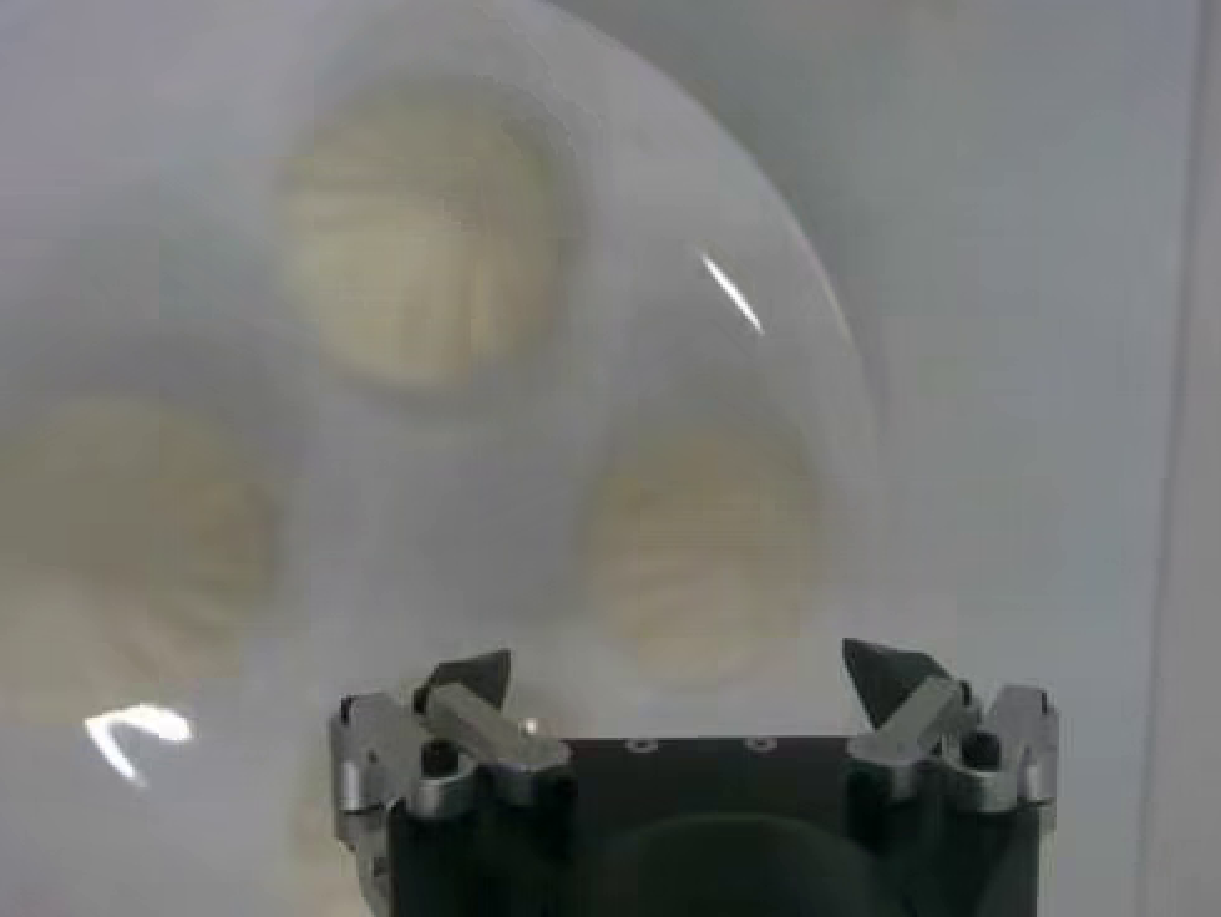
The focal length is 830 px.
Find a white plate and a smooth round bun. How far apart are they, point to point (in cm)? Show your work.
White plate: pixel (58, 168), depth ≈ 21.2 cm
Smooth round bun: pixel (85, 536), depth ≈ 22.3 cm
Gap across the image ≈ 9.6 cm
Depth gap = 22.3 − 21.2 = 1.1 cm
Distance = √(gap across the image² + depth gap²) = √(9.6² + 1.1²) = 9.7 cm
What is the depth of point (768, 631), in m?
0.281
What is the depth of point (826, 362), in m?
0.267
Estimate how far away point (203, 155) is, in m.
0.225
